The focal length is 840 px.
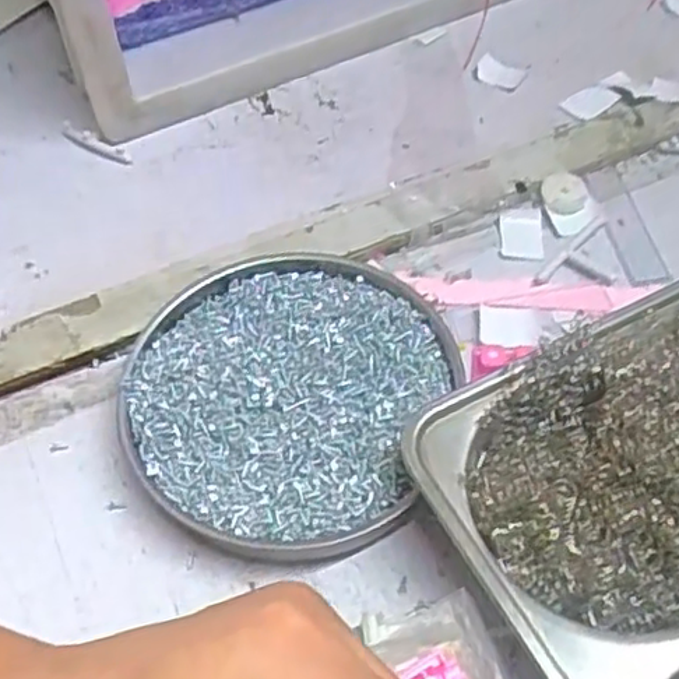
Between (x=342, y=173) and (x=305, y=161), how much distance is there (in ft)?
0.071

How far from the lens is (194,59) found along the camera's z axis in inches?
18.30

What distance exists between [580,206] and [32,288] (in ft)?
0.883

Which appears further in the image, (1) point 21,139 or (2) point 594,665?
(1) point 21,139

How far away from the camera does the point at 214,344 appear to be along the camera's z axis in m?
0.354

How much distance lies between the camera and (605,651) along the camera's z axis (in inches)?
10.43

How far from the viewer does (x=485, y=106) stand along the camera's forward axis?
46.3 cm

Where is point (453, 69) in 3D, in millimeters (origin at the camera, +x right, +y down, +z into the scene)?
(65, -155, 481)

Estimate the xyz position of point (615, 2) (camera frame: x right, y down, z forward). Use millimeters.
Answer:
(168, -205, 509)

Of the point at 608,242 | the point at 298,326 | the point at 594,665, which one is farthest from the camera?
the point at 608,242

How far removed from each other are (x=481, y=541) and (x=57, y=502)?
6.76 inches

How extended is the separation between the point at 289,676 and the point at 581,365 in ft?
0.606

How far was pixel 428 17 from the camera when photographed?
1.643ft

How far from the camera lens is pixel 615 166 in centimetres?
43.7

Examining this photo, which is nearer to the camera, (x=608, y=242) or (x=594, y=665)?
(x=594, y=665)

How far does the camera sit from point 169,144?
17.85 inches

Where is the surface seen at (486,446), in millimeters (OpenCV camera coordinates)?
(54, 39, 307)

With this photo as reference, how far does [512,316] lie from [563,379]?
72mm

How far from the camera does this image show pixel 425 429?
307 mm

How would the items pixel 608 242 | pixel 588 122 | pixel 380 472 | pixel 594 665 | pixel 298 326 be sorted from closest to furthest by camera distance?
pixel 594 665 → pixel 380 472 → pixel 298 326 → pixel 608 242 → pixel 588 122

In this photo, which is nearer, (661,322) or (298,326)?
(661,322)

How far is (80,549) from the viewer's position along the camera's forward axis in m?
0.331

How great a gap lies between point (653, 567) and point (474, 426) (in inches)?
2.99
